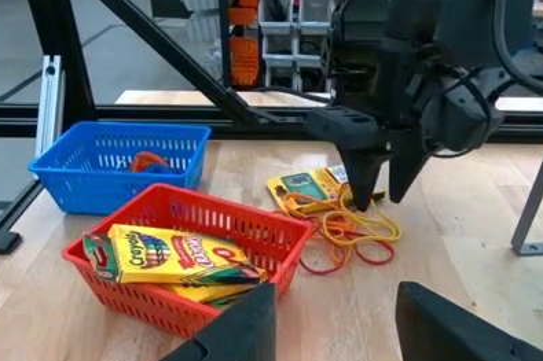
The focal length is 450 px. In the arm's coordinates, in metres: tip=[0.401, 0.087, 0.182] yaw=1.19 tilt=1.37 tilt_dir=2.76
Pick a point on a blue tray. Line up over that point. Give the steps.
Blue tray: at (84, 181)
Where the gripper would land: below the picture
Offset right in the picture ~ -0.207 m
Offset up in the picture ~ 0.292 m
Picture right, in the arm's axes = (cos(yaw), sin(yaw)) = (cos(1.19), sin(1.19)) = (0.372, 0.928)
Picture up, in the arm's axes = (-sin(yaw), cos(yaw)) = (-0.928, 0.372)
Move = offset right * picture right + offset up * picture up = -0.207 * (0.372, 0.928) + 0.292 * (-0.928, 0.372) = (-0.348, -0.083) m
Target = tip + move = (0.401, 0.087) + (-0.348, -0.083) = (0.053, 0.004) m
Distance to move = sqrt((-0.348)**2 + (-0.083)**2) = 0.358 m
Lined up to begin with (within 0.02 m)? 0.358 >= 0.02, so no
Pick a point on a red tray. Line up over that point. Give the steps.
Red tray: at (125, 291)
Where the gripper would land: below the picture
Offset right in the picture ~ -0.128 m
Offset up in the picture ~ 0.156 m
Picture right, in the arm's axes = (cos(yaw), sin(yaw)) = (cos(1.19), sin(1.19)) = (0.372, 0.928)
Picture up, in the arm's axes = (-sin(yaw), cos(yaw)) = (-0.928, 0.372)
Move = offset right * picture right + offset up * picture up = -0.128 * (0.372, 0.928) + 0.156 * (-0.928, 0.372) = (-0.192, -0.061) m
Target = tip + move = (0.401, 0.087) + (-0.192, -0.061) = (0.209, 0.026) m
Distance to move = sqrt((-0.192)**2 + (-0.061)**2) = 0.201 m
Lined up to begin with (within 0.02 m)? 0.201 >= 0.02, so no
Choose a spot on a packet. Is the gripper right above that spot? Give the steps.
Packet: at (304, 188)
Where the gripper would land: below the picture
Offset right in the picture ~ 0.001 m
Offset up in the picture ~ 0.348 m
Picture right, in the arm's axes = (cos(yaw), sin(yaw)) = (cos(1.19), sin(1.19)) = (0.372, 0.928)
Picture up, in the arm's axes = (-sin(yaw), cos(yaw)) = (-0.928, 0.372)
Move = offset right * picture right + offset up * picture up = 0.001 * (0.372, 0.928) + 0.348 * (-0.928, 0.372) = (-0.323, 0.130) m
Target = tip + move = (0.401, 0.087) + (-0.323, 0.130) = (0.078, 0.217) m
Distance to move = sqrt((-0.323)**2 + 0.130**2) = 0.348 m
Lined up (within 0.02 m)? 0.348 >= 0.02, so no
